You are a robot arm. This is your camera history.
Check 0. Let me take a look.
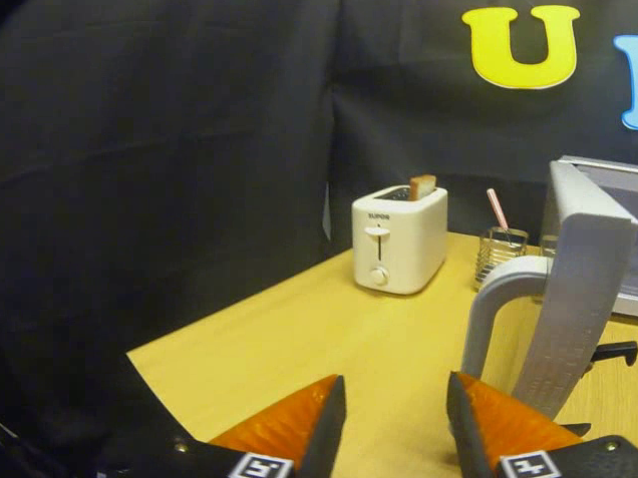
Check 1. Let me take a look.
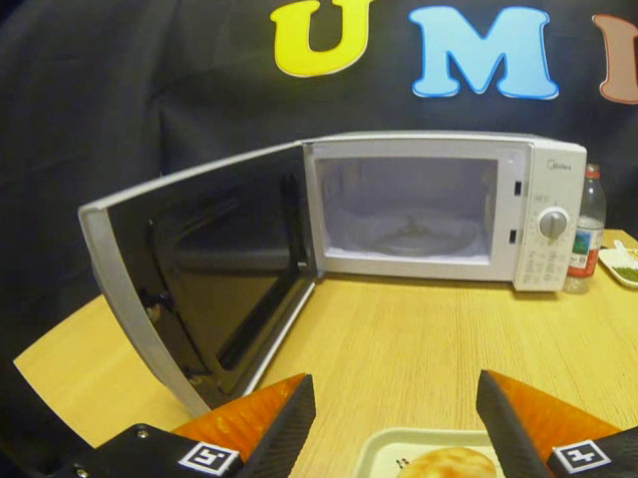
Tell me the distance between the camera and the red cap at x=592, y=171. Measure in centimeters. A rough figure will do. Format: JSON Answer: {"result_cm": 31}
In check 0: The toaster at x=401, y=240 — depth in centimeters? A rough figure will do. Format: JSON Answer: {"result_cm": 47}
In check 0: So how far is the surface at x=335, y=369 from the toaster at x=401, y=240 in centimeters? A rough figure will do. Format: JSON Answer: {"result_cm": 23}
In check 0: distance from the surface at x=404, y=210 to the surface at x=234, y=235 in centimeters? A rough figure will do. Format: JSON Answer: {"result_cm": 54}
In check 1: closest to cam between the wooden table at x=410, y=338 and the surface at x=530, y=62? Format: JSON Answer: {"result": "wooden table at x=410, y=338"}
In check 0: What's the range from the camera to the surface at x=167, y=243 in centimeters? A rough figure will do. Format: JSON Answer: {"result_cm": 74}
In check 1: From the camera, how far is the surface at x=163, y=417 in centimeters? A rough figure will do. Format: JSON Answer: {"result_cm": 28}
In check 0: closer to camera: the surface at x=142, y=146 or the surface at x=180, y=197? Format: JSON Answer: {"result": "surface at x=142, y=146"}
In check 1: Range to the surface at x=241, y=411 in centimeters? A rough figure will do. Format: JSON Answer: {"result_cm": 11}
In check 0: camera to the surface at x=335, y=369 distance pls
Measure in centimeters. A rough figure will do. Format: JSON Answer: {"result_cm": 36}
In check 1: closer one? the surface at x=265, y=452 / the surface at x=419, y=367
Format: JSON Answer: {"result": "surface at x=265, y=452"}
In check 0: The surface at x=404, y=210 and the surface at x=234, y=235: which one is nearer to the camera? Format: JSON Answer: {"result": "surface at x=404, y=210"}
